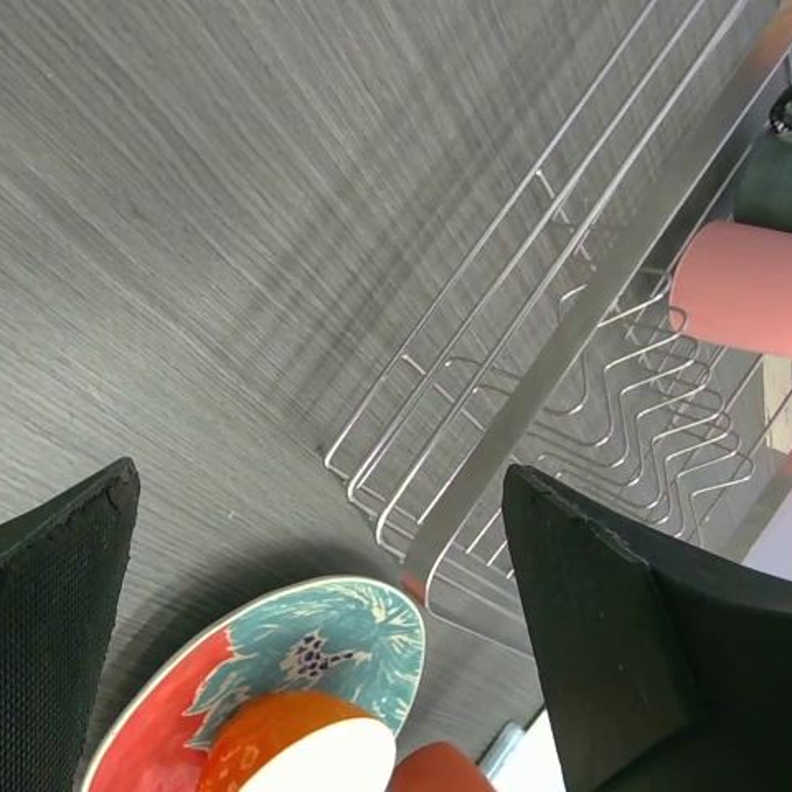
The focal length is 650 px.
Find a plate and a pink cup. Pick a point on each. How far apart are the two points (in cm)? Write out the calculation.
Plate: pixel (342, 636), depth: about 38.0 cm
Pink cup: pixel (759, 289), depth: about 37.0 cm
Offset in the image plane: about 31.5 cm
Depth offset = 38.0 - 37.0 = 1.0 cm
Total distance = sqrt(offset in the image plane^2 + depth offset^2) = sqrt(31.5^2 + 1.0^2) = 31.5 cm
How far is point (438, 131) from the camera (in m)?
0.296
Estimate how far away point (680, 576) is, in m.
0.082
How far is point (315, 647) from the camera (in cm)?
37.2
